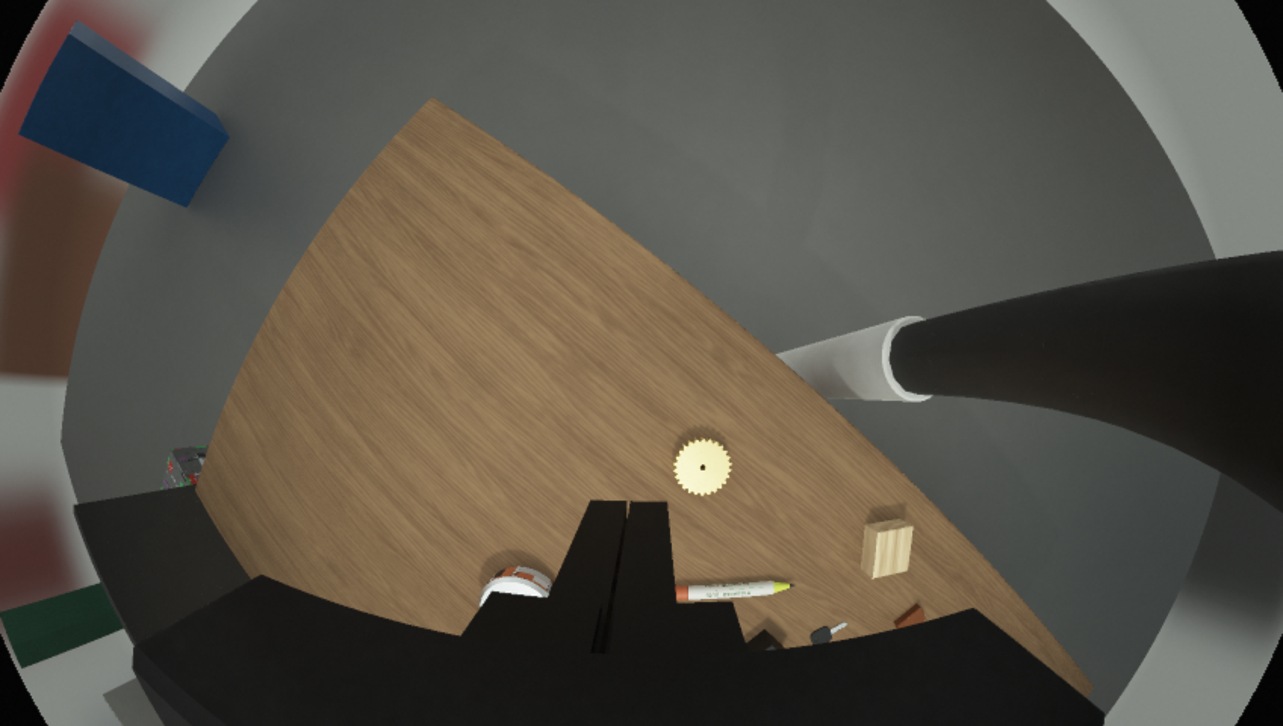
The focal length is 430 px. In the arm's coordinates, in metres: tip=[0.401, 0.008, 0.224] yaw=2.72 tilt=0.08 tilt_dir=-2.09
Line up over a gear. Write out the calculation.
Gear: pixel (705, 474)
Where the gripper would land: (641, 441)
Error right in the picture: about 0.060 m
Error up in the picture: about -0.029 m
Picture right, in the arm's axes = (cos(yaw), sin(yaw)) = (cos(2.72), sin(2.72)) = (-0.912, 0.409)
Picture up, in the arm's axes = (-sin(yaw), cos(yaw)) = (-0.409, -0.912)
Move = error right * picture right + error up * picture up = 0.060 * (-0.912, 0.409) + (-0.029) * (-0.409, -0.912) = (-0.043, 0.051) m
Goal = tip + move = (0.401, 0.008) + (-0.043, 0.051) = (0.358, 0.059) m
Distance to move = sqrt((-0.043)^2 + 0.051^2) = 0.067 m
Lined up to begin with (within 0.02 m)? 0.067 >= 0.02, so no
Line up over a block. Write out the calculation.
Block: pixel (885, 548)
Where the gripper would land: (641, 441)
Error right in the picture: about 0.249 m
Error up in the picture: about -0.114 m
Picture right, in the arm's axes = (cos(yaw), sin(yaw)) = (cos(2.72), sin(2.72)) = (-0.912, 0.409)
Picture up, in the arm's axes = (-sin(yaw), cos(yaw)) = (-0.409, -0.912)
Move = error right * picture right + error up * picture up = 0.249 * (-0.912, 0.409) + (-0.114) * (-0.409, -0.912) = (-0.180, 0.206) m
Goal = tip + move = (0.401, 0.008) + (-0.180, 0.206) = (0.221, 0.214) m
Distance to move = sqrt((-0.180)^2 + 0.206^2) = 0.274 m
Lined up to begin with (within 0.02 m)? 0.274 >= 0.02, so no
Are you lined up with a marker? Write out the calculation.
Marker: pixel (730, 590)
Where the gripper would land: (641, 441)
Error right in the picture: about 0.090 m
Error up in the picture: about -0.151 m
Picture right, in the arm's axes = (cos(yaw), sin(yaw)) = (cos(2.72), sin(2.72)) = (-0.912, 0.409)
Picture up, in the arm's axes = (-sin(yaw), cos(yaw)) = (-0.409, -0.912)
Move = error right * picture right + error up * picture up = 0.090 * (-0.912, 0.409) + (-0.151) * (-0.409, -0.912) = (-0.020, 0.175) m
Goal = tip + move = (0.401, 0.008) + (-0.020, 0.175) = (0.381, 0.183) m
Distance to move = sqrt((-0.020)^2 + 0.175^2) = 0.176 m
Lined up (within 0.02 m)? 0.176 >= 0.02, so no
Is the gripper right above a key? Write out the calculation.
Key: pixel (825, 634)
Where the gripper would land: (641, 441)
Error right in the picture: about 0.207 m
Error up in the picture: about -0.226 m
Picture right, in the arm's axes = (cos(yaw), sin(yaw)) = (cos(2.72), sin(2.72)) = (-0.912, 0.409)
Picture up, in the arm's axes = (-sin(yaw), cos(yaw)) = (-0.409, -0.912)
Move = error right * picture right + error up * picture up = 0.207 * (-0.912, 0.409) + (-0.226) * (-0.409, -0.912) = (-0.096, 0.291) m
Goal = tip + move = (0.401, 0.008) + (-0.096, 0.291) = (0.305, 0.299) m
Distance to move = sqrt((-0.096)^2 + 0.291^2) = 0.306 m
Lined up (within 0.02 m)? 0.306 >= 0.02, so no
